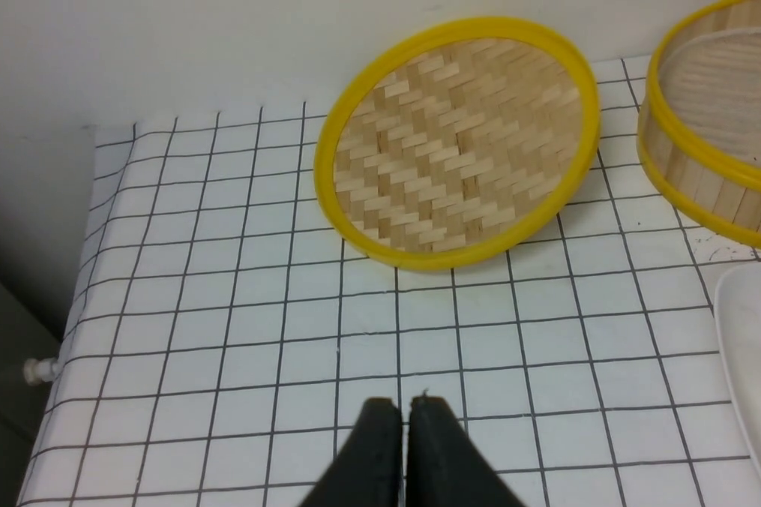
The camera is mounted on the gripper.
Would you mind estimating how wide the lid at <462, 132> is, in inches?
10.2 inches
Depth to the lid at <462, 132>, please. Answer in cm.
63.4 centimetres
